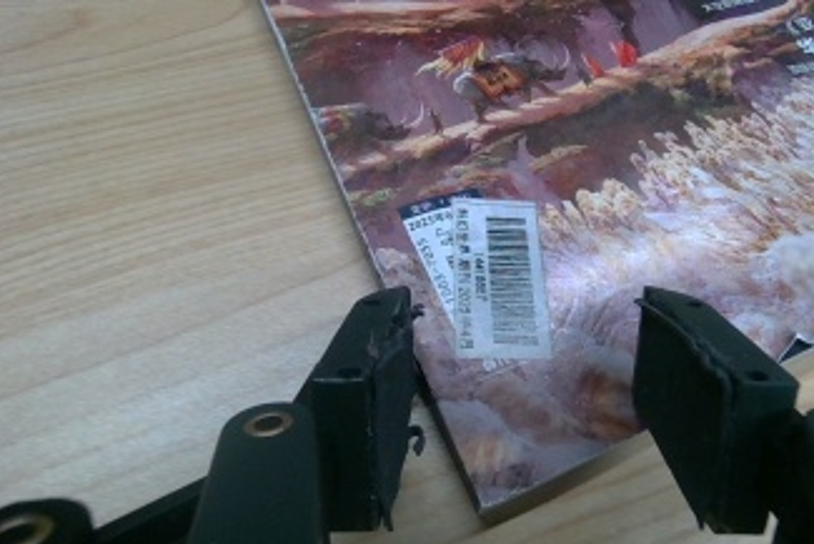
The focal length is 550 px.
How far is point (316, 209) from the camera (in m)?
0.127
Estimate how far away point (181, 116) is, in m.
0.135
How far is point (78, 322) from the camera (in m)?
0.107
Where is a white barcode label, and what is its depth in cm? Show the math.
Pixel: (502, 277)
Opposite edges: (457, 279), (542, 276)
Span in the image = sqrt((542 - 457)**2 + (279 - 276)**2) = 85 px
Actual span ~ 1.7 cm
Depth = focal length * actual span / span in the image = 550 * 1.7 / 85 = 11.0 cm
